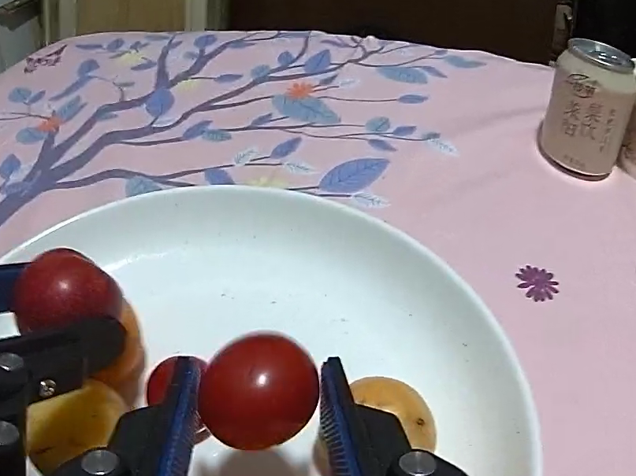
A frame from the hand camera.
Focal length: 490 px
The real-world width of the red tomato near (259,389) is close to 3 cm.
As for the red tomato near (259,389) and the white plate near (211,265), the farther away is the white plate.
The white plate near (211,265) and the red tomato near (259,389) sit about 14 cm from each other.
